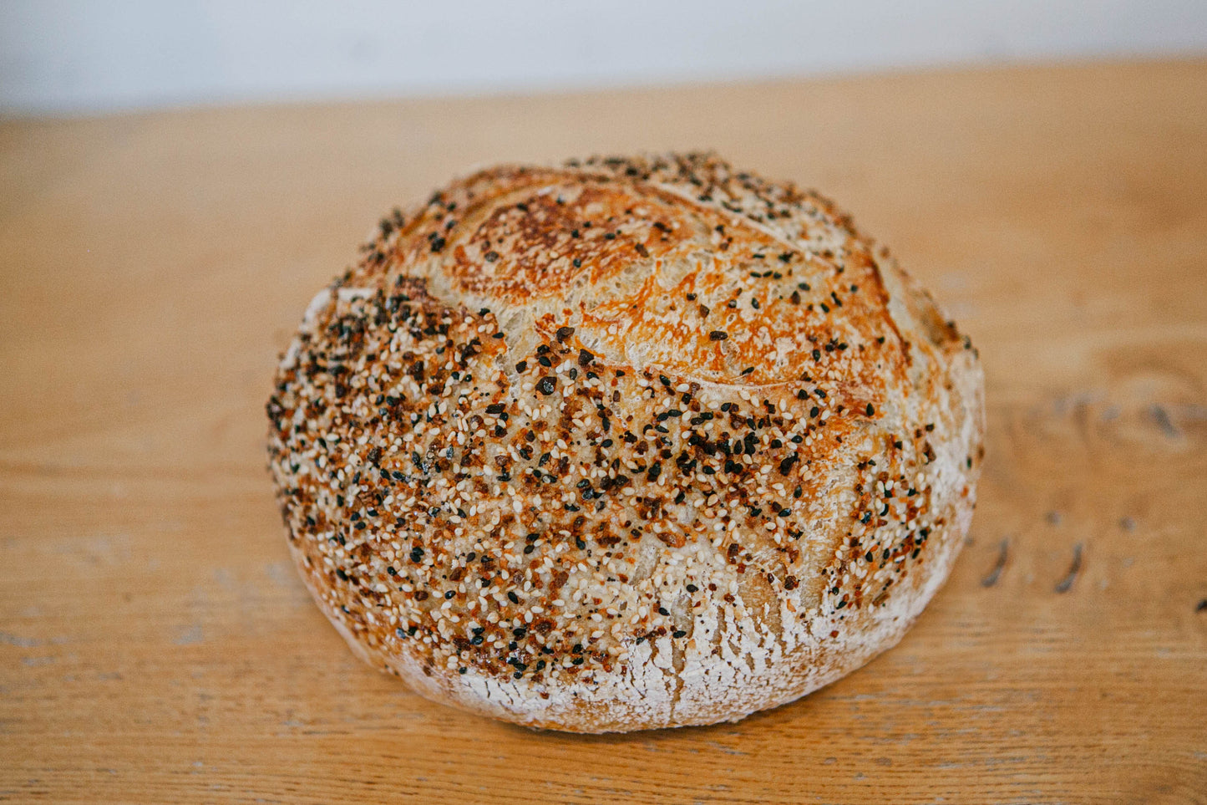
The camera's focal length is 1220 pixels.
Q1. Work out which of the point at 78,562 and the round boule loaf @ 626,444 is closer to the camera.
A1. The round boule loaf @ 626,444

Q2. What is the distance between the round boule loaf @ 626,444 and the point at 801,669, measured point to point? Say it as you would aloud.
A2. Nine centimetres

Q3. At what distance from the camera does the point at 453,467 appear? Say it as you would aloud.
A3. Thirty-seven centimetres

